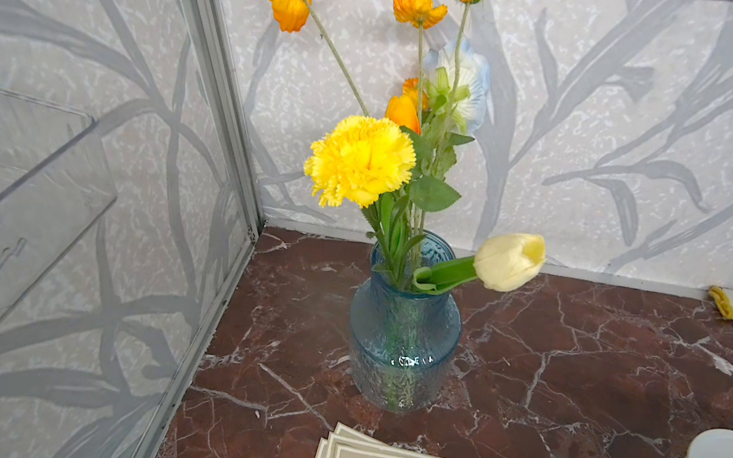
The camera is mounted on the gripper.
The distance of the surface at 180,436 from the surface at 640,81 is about 65 centimeters.
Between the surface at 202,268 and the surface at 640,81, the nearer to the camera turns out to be the surface at 640,81.
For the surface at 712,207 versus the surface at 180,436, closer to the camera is the surface at 180,436.
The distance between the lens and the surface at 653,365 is 53 centimeters.
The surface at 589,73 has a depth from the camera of 48 centimeters.
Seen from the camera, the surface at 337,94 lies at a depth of 54 centimeters.
